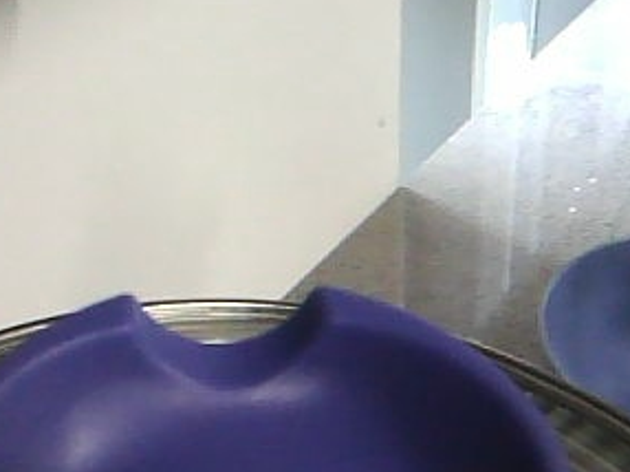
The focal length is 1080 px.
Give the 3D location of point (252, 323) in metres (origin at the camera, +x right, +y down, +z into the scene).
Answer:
(-0.011, 0.015, 0.189)

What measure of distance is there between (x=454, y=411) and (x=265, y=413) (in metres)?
0.020

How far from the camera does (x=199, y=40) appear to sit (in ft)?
1.869

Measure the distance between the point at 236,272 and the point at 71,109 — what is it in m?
0.197

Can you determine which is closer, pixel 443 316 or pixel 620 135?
pixel 443 316

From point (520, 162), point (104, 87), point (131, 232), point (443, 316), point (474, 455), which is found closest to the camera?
point (474, 455)

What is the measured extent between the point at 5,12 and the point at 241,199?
23.3cm

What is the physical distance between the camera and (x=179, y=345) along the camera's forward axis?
0.397ft

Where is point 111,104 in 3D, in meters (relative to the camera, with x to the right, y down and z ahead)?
(-0.097, -0.062, 0.512)

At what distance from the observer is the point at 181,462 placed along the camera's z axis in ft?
0.369

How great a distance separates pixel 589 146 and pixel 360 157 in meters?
0.234

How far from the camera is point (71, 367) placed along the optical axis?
0.116m

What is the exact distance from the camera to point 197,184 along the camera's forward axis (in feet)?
1.951

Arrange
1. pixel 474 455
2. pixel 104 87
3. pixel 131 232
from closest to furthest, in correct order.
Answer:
pixel 474 455
pixel 104 87
pixel 131 232

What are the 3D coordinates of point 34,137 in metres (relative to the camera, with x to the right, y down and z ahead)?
(-0.122, -0.043, 0.466)

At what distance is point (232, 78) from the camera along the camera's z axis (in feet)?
1.990

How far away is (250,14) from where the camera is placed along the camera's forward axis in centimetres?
61.3

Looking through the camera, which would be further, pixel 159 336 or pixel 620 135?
pixel 620 135

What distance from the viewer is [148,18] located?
0.526m

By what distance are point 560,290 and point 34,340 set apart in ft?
1.297

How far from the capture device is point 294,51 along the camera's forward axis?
66.7 cm

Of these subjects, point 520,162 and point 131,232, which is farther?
point 520,162
